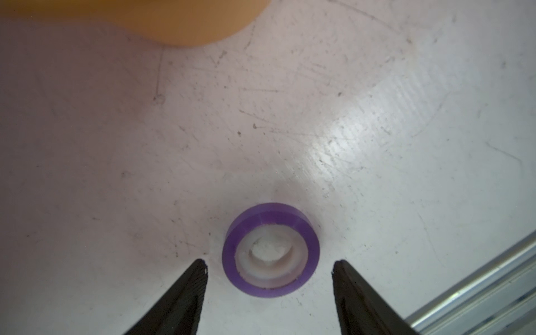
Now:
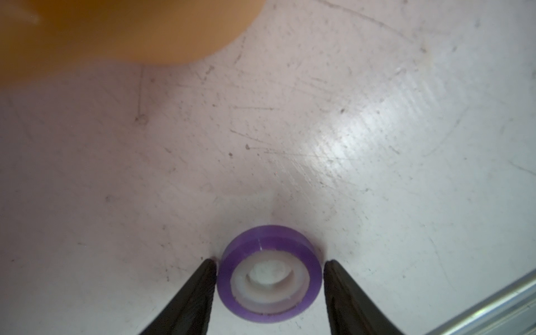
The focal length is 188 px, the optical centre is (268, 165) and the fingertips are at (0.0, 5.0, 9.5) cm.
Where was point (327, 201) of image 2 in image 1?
[325, 179]
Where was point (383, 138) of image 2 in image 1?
[375, 120]
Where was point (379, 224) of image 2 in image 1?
[373, 200]
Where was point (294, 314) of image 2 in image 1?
[295, 288]
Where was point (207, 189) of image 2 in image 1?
[216, 166]
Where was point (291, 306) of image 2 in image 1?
[292, 280]
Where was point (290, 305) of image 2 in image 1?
[291, 279]
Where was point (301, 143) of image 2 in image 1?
[303, 124]
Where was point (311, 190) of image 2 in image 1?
[311, 168]
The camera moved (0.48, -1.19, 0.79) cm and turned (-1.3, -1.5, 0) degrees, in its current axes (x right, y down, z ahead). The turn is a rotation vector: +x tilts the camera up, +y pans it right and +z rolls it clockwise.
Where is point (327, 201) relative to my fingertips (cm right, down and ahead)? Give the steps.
Match in image 1: (325, 179)
Lens distortion: small
With the camera's turn undone = (325, 179) rotated by (1.3, 1.5, 0) degrees = (330, 175)
Disparity in y = 175 − 201 = -26 px
Pixels from centre = 175 − 165 = 10 px
Depth = (focal length × move down − pixels from centre × move ahead) / disparity = (188 × (-1.19) − 10 × 0.79) / (-26) = (-223.72 − 7.9) / (-26) = -231.62 / (-26) = 8.9 cm
Right of the camera = (x − centre x) × depth / focal length = (327 − 268) × 8.9 / 188 = 2.8 cm
Down from the camera = (y − centre y) × depth / focal length = (201 − 165) × 8.9 / 188 = 1.7 cm
From the fingertips = (right, down, depth) − fingertips = (2.8, 1.7, 8.9) − (0.0, 5.0, 9.5) = (2.8, -3.3, -0.6) cm
If I closed now, would that point be between the fingertips? no
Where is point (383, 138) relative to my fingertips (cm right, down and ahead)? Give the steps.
Match in image 1: (375, 120)
Lens distortion: small
With the camera's turn undone = (375, 120) rotated by (1.3, 1.5, 0) degrees = (382, 115)
Disparity in y = 115 − 138 = -23 px
Pixels from centre = 115 − 165 = -50 px
Depth = (focal length × move down − pixels from centre × move ahead) / disparity = (188 × (-1.19) − (-50) × 0.79) / (-23) = (-223.72 − (-39.5)) / (-23) = -184.22 / (-23) = 8.0 cm
Right of the camera = (x − centre x) × depth / focal length = (383 − 268) × 8.0 / 188 = 4.9 cm
Down from the camera = (y − centre y) × depth / focal length = (138 − 165) × 8.0 / 188 = -1.1 cm
From the fingertips = (right, down, depth) − fingertips = (4.9, -1.1, 8.0) − (0.0, 5.0, 9.5) = (4.9, -6.1, -1.5) cm
If I closed now, would that point be between the fingertips? no
